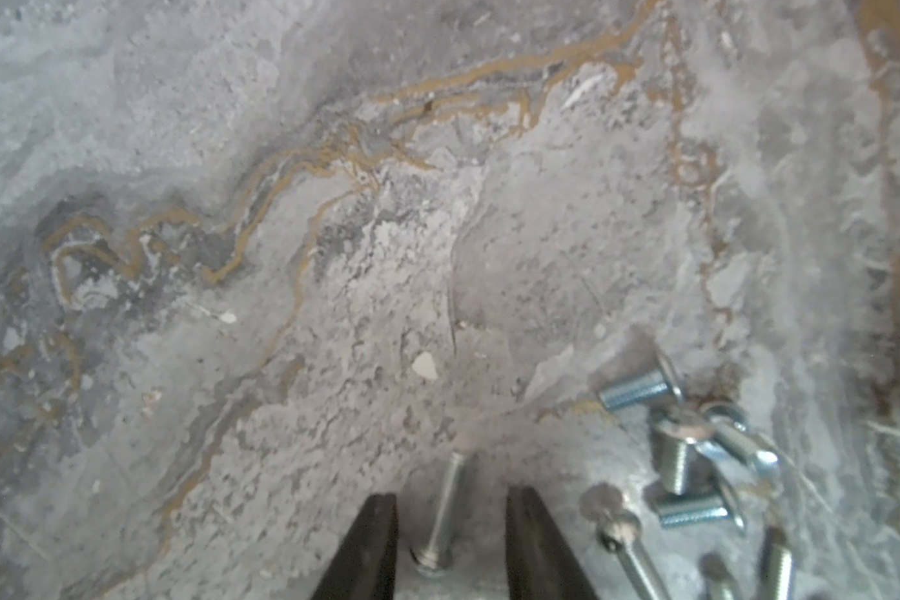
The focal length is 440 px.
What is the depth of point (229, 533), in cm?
9.7
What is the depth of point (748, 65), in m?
0.09
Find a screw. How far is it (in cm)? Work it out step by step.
Position in the image: (433, 558)
Edge pixels: (428, 575), (444, 471)
Size in the image = sqrt((444 - 428)^2 + (575 - 471)^2) = 105 px
True size: about 2.2 cm
Distance from the camera = focal length * true size / size in the image = 440 * 2.2 / 105 = 9.2 cm
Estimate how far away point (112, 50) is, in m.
0.10
